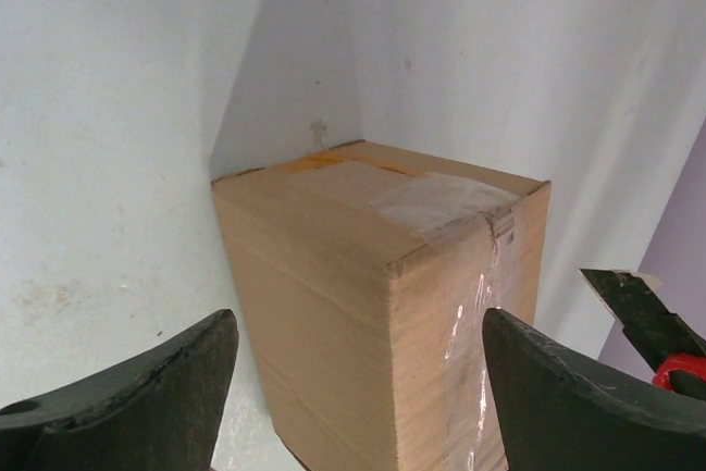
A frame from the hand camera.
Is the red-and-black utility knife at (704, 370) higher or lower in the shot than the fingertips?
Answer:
The red-and-black utility knife at (704, 370) is lower in the shot.
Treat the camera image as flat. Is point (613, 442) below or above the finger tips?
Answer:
In the camera image, point (613, 442) is below the finger tips.
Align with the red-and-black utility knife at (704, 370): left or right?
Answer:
I'd say right.
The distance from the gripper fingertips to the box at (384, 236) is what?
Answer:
I'd put it at 0.03 m.
